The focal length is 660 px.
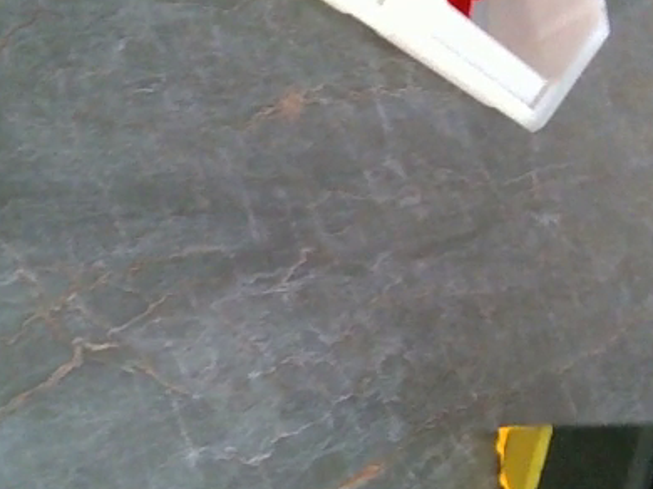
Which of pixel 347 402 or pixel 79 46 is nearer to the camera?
pixel 79 46

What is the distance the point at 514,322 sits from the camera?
0.37 metres

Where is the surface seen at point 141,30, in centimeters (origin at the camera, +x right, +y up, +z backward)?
(-7.4, 8.6, -26.9)

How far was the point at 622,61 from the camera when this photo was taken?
0.60 metres

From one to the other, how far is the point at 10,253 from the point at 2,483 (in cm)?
7.0

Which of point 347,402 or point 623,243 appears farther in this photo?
point 623,243

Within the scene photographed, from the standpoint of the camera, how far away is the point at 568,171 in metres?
0.47

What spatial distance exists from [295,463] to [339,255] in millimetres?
95

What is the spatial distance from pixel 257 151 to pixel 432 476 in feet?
0.54

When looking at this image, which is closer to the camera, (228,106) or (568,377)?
(228,106)

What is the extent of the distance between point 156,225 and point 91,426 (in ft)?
0.25

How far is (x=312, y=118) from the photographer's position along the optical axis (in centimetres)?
31.7

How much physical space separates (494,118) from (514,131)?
0.067ft

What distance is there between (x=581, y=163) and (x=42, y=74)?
38.0 centimetres

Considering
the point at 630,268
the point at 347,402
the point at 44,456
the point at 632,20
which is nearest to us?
the point at 44,456

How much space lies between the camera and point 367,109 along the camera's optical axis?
34.5 centimetres

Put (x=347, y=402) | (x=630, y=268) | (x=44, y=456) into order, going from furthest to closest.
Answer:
(x=630, y=268) → (x=347, y=402) → (x=44, y=456)

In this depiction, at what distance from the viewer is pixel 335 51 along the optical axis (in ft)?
1.13

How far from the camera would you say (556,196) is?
0.45 metres

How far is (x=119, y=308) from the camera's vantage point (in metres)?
0.23

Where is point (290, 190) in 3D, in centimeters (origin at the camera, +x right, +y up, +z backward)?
(-1.6, 2.4, -29.3)

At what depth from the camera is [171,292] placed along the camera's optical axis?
0.24 metres

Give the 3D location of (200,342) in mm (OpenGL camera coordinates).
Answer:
(-46, -36, -240)
